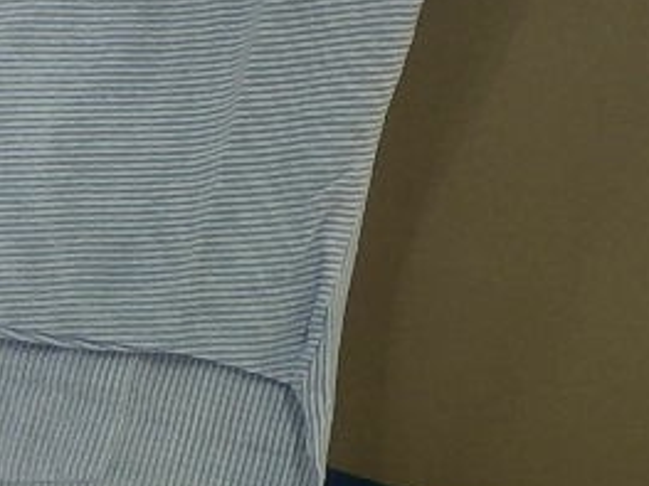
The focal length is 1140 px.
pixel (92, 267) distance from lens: 15.4 inches
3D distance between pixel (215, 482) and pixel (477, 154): 5.5 inches
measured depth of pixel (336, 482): 15.0 inches
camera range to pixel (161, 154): 15.4 inches
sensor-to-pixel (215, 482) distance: 15.1 inches
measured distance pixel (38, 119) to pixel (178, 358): 3.8 inches
